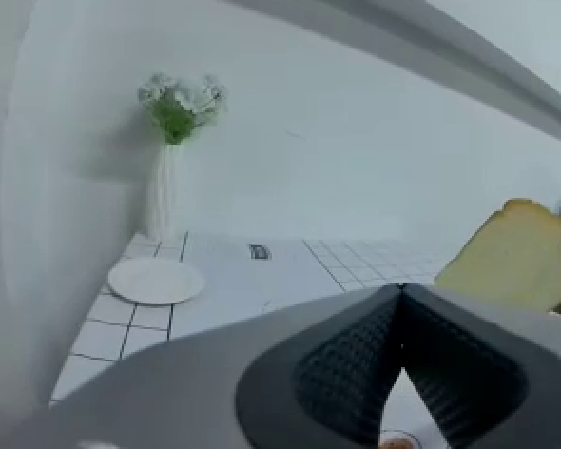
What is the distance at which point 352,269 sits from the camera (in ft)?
2.22

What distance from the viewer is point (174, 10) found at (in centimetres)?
61.6

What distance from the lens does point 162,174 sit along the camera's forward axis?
646 mm

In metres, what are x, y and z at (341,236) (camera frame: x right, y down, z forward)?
(0.177, 0.040, 0.872)

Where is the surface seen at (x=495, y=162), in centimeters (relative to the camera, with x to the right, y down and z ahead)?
(86.5, -22.5, 93.4)

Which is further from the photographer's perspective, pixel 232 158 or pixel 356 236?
pixel 356 236

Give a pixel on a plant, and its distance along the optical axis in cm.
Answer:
(174, 117), 59.9 cm

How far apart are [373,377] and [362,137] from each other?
78.8 cm

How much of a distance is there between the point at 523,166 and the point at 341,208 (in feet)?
3.11

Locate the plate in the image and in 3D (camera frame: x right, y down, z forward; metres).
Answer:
(156, 282), at (-0.207, 0.099, 0.519)

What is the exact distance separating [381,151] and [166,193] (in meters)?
0.59

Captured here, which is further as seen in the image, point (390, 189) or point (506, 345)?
point (390, 189)

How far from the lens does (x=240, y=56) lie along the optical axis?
26.60 inches

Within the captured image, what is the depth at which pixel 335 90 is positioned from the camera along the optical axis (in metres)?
0.74

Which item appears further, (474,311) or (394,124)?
(394,124)

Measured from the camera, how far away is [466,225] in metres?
0.98

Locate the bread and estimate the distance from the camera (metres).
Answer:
(514,255), 0.206 metres

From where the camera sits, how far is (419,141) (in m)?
0.84

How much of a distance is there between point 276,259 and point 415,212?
0.51 m

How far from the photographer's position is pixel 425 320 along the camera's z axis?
0.09 meters
